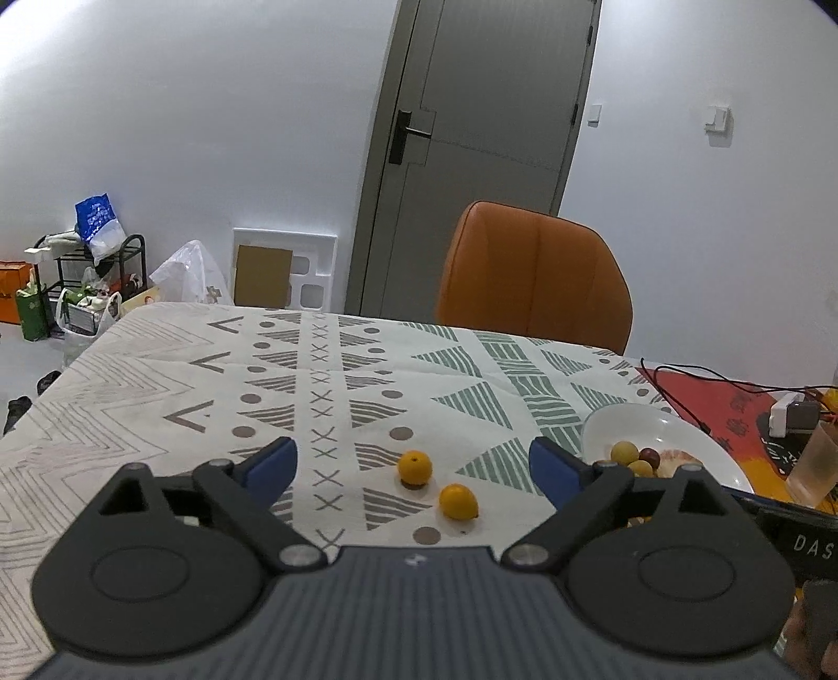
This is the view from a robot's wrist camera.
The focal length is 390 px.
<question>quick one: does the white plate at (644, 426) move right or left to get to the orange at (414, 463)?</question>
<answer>left</answer>
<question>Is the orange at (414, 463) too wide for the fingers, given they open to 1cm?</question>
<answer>yes</answer>
